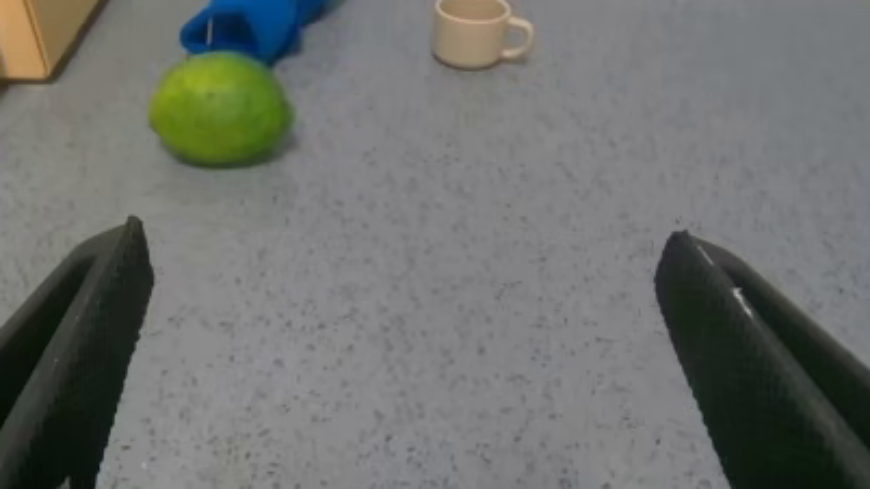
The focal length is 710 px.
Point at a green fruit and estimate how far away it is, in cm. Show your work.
Pixel: (217, 111)
Endpoints: (150, 109), (291, 109)
Size in pixels = 291 − 150 = 141 px
Physical size ≈ 8.2 cm
Depth = focal length × physical size / size in pixels = 710 × 8.2 / 141 = 41.3 cm
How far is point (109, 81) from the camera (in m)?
0.512
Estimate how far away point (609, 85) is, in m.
0.512
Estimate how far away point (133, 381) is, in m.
0.320
